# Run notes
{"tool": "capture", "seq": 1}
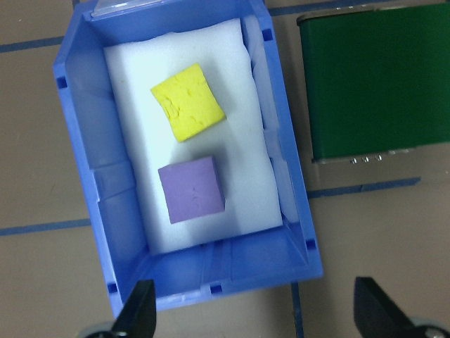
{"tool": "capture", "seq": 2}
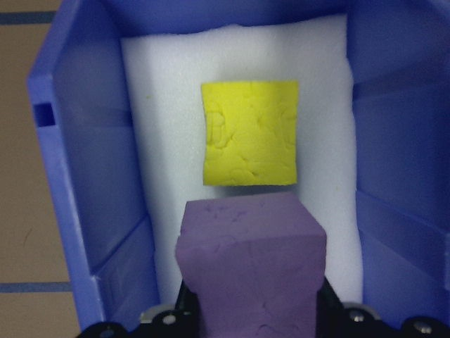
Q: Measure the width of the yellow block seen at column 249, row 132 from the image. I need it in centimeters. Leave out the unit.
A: 5.5
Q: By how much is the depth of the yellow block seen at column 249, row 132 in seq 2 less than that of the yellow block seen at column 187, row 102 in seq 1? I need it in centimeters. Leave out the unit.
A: 13.7
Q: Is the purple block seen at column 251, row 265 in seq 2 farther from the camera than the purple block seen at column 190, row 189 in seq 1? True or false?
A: False.
